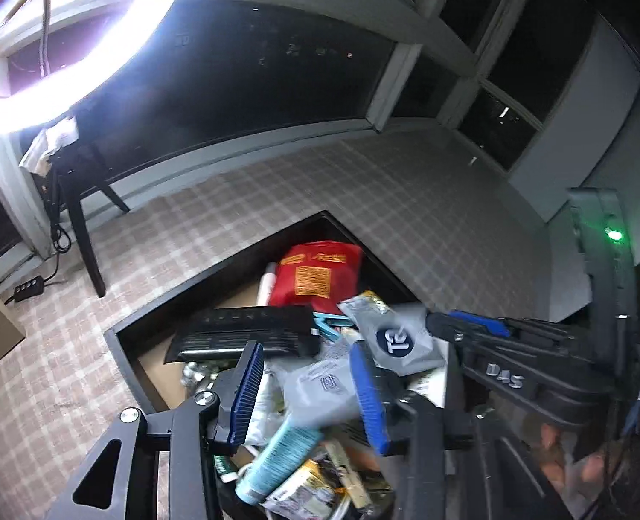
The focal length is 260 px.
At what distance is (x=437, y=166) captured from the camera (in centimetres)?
73.0

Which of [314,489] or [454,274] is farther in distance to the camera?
[454,274]

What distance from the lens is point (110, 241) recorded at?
28.0 centimetres

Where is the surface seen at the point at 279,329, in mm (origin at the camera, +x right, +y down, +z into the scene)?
(-36, 62, 228)

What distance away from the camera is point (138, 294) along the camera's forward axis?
256mm

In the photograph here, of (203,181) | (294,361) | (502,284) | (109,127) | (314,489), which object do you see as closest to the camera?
(314,489)

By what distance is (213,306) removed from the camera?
27.7cm

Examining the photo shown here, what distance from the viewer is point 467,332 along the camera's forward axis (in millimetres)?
141

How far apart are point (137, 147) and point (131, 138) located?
2.1 cm

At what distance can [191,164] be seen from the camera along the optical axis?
1.298ft

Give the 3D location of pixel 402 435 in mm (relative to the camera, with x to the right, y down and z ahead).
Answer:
(25, 51, 62)

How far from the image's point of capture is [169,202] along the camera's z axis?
349mm

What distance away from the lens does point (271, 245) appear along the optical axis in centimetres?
30.5

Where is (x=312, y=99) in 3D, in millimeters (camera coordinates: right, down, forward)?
(-14, -369, 523)

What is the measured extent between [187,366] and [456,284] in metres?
0.43

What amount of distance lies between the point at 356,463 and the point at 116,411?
0.24m

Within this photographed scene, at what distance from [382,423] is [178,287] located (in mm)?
234

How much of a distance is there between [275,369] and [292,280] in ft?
0.34

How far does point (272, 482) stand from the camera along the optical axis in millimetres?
143

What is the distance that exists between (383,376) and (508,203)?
105.3 cm

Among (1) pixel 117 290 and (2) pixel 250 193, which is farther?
(2) pixel 250 193

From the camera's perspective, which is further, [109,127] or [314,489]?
[109,127]

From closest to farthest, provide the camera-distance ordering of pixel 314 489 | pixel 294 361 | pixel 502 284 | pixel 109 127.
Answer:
pixel 314 489
pixel 294 361
pixel 109 127
pixel 502 284
